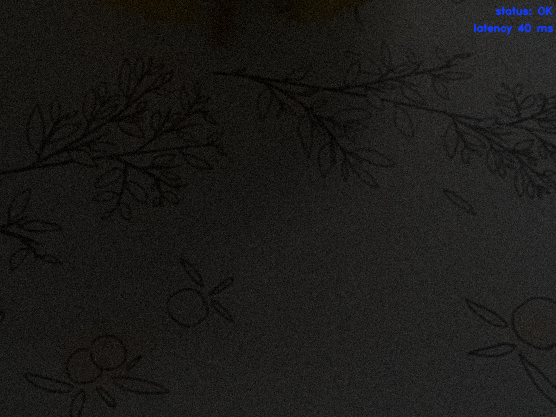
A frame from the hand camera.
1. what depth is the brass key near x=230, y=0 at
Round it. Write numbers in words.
Nine centimetres.
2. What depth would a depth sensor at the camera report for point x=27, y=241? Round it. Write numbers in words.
Eight centimetres.
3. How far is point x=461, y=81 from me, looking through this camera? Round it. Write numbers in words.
Nine centimetres.
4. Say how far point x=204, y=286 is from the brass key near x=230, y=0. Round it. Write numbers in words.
Five centimetres.
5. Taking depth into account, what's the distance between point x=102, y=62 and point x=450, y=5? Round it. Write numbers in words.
Six centimetres.
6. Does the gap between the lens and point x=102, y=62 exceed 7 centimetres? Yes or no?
Yes.
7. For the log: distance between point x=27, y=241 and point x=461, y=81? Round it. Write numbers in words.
Seven centimetres.
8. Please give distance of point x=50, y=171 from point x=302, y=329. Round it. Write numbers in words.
Four centimetres.
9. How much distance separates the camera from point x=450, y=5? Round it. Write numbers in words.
Ten centimetres.
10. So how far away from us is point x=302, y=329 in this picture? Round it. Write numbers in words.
Eight centimetres.
